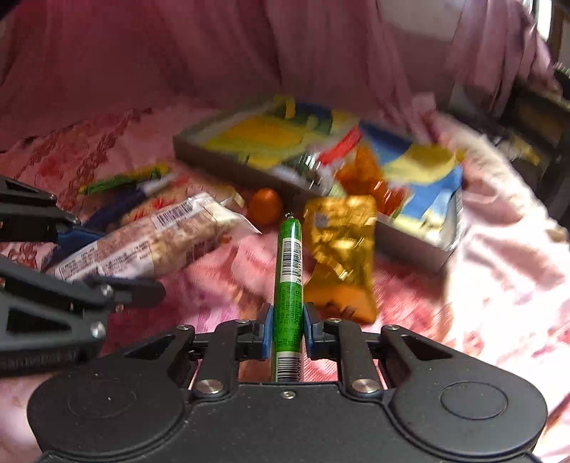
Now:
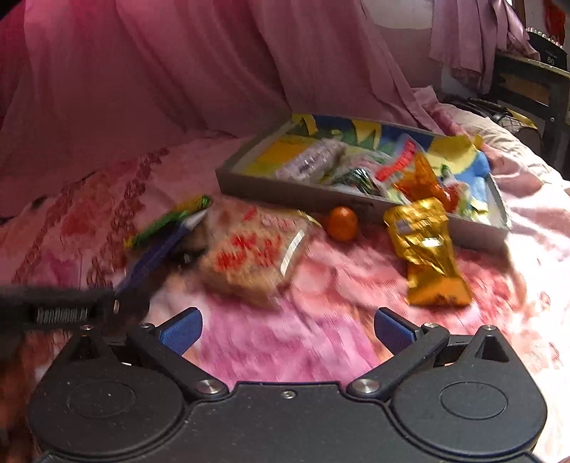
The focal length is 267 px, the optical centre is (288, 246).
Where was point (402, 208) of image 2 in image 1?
[326, 201]
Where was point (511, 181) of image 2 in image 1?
[485, 206]
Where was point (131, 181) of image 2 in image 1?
[107, 134]
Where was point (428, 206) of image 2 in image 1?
[356, 203]
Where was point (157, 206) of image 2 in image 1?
[119, 162]
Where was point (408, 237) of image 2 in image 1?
[325, 232]
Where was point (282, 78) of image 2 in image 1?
[280, 60]
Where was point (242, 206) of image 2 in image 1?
[181, 173]
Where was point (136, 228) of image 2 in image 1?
[95, 178]
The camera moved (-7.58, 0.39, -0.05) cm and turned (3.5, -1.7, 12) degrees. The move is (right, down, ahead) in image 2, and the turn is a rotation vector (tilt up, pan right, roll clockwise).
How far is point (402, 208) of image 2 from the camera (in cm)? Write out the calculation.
Same point in image 1: (326, 201)
Lens distortion: too large to triangulate
Depth ≈ 23.8 cm
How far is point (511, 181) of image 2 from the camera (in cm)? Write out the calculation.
Same point in image 1: (485, 206)
Lens distortion: too large to triangulate
Depth ≈ 29.4 cm
